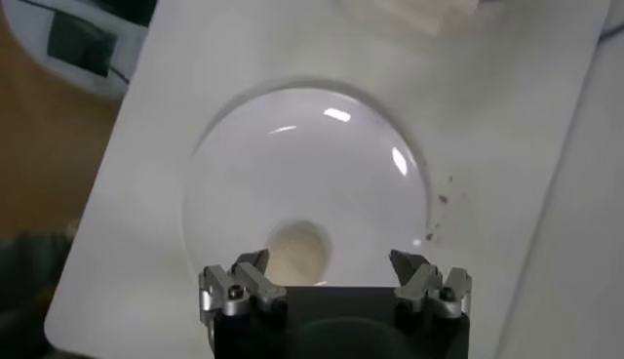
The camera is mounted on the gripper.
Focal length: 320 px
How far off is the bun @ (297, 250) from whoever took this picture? Roughly 414 millimeters.
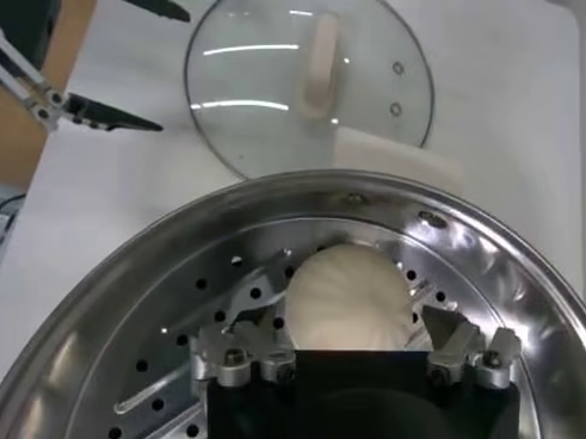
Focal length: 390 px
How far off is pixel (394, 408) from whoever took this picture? Roughly 124 millimeters.
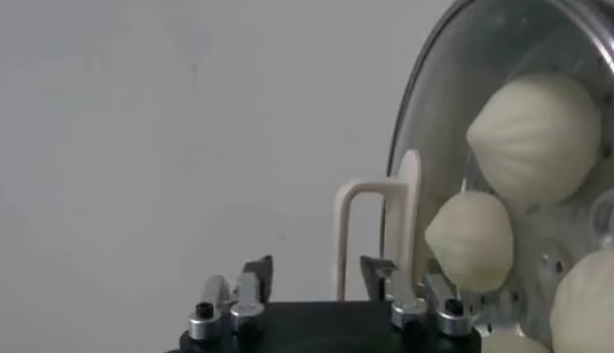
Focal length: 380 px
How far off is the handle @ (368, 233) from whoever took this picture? Roughly 528 millimeters.
